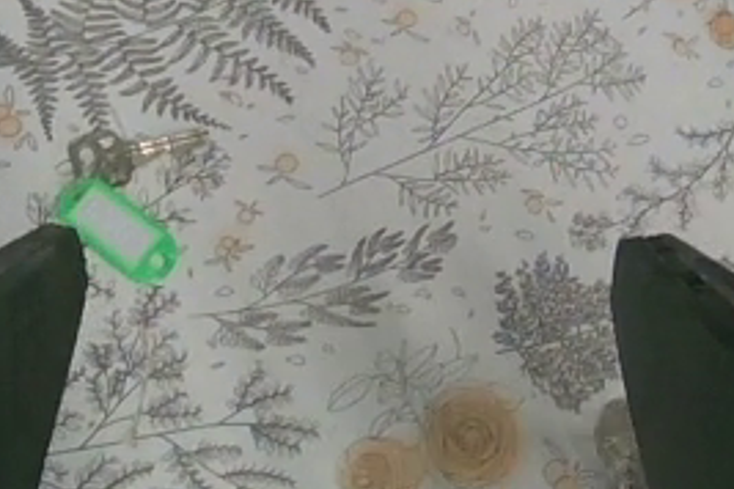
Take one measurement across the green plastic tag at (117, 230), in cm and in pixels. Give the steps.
Actual size ≈ 4.7 cm
Opposite edges: (67, 191), (169, 270)
Size in pixels = √((169 − 67)² + (270 − 191)²) = 129 px
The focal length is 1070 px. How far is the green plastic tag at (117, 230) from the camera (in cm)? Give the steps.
Depth = focal length × actual size / size in pixels = 1070 × 4.7 / 129 = 39.0 cm
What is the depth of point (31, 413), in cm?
12.6
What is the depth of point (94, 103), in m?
0.409
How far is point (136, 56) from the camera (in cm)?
42.1
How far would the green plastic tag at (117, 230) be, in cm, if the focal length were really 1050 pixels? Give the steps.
Depth = focal length × actual size / size in pixels = 1050 × 4.7 / 129 = 38.3 cm
